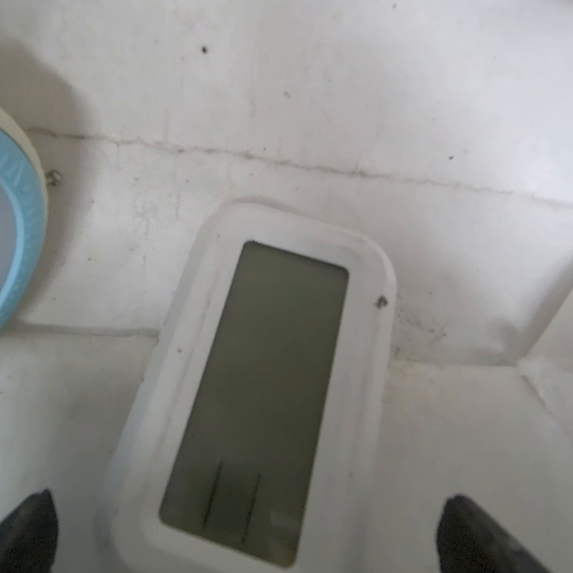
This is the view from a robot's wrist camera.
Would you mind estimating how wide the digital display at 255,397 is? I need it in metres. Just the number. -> 0.028
